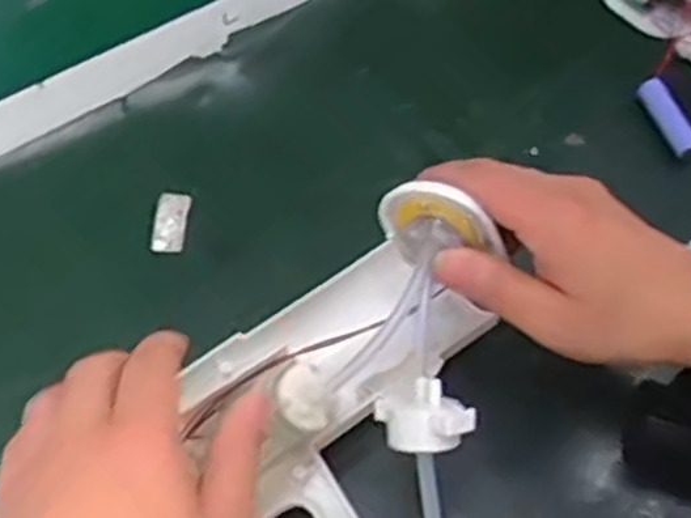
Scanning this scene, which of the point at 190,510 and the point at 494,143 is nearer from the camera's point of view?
the point at 190,510

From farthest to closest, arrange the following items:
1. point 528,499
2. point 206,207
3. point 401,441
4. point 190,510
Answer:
1. point 206,207
2. point 528,499
3. point 401,441
4. point 190,510

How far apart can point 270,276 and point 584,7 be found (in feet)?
0.889

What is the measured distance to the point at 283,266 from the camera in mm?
482

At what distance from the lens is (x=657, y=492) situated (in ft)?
1.337

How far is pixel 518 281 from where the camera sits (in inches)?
13.89

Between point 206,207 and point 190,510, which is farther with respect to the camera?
point 206,207

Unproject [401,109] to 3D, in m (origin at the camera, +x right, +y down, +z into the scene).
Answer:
(0.031, -0.083, 0.515)

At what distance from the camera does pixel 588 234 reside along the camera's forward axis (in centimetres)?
34.0

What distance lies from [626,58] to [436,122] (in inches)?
5.26

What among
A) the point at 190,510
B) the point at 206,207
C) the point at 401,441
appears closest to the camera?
the point at 190,510

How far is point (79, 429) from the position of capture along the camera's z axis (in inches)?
12.15

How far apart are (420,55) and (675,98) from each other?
145 mm

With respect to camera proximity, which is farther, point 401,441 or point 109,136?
point 109,136

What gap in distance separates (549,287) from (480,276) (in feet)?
0.085

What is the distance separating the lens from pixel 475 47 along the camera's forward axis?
1.756ft

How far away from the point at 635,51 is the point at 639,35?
0.013 meters

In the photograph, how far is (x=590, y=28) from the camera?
572mm

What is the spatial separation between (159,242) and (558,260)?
231 millimetres

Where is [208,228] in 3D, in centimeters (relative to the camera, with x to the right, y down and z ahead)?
(-7.2, -1.6, 49.5)

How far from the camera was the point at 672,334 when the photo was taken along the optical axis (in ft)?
1.124

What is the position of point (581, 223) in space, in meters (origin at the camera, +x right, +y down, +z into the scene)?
(0.087, -0.013, 0.340)

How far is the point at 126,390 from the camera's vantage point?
1.048 feet
